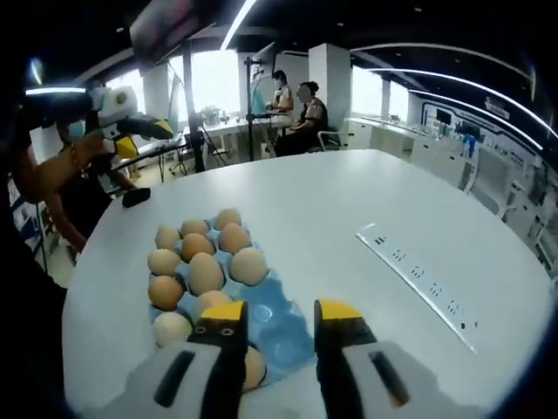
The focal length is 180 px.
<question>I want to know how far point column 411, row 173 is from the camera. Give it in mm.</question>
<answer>553 millimetres.</answer>
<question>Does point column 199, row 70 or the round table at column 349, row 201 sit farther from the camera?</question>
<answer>Point column 199, row 70.</answer>
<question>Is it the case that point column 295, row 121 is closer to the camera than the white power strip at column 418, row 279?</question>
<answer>No.</answer>
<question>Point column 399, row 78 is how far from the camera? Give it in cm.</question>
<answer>380.8 centimetres.</answer>
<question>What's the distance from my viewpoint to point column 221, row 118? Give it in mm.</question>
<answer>2591 millimetres.</answer>
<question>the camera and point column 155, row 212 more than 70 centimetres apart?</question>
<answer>No.</answer>
